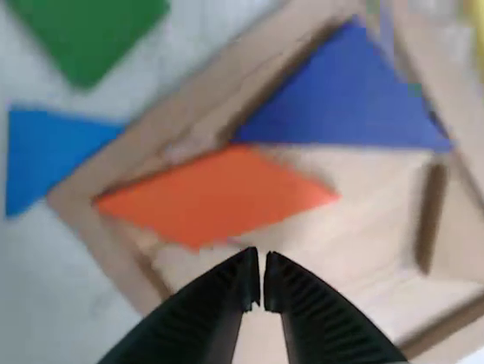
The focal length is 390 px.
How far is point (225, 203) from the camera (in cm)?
12.5
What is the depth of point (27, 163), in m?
0.13
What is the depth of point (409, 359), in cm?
13.5
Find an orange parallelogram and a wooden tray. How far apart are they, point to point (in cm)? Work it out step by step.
Orange parallelogram: at (213, 196), depth ≈ 12.5 cm
Wooden tray: at (191, 104), depth ≈ 11.7 cm
Offset in the image plane ≈ 2.8 cm
Depth offset = 12.5 − 11.7 = 0.8 cm
Total distance = √(offset in the image plane² + depth offset²) = √(2.8² + 0.8²) = 2.9 cm
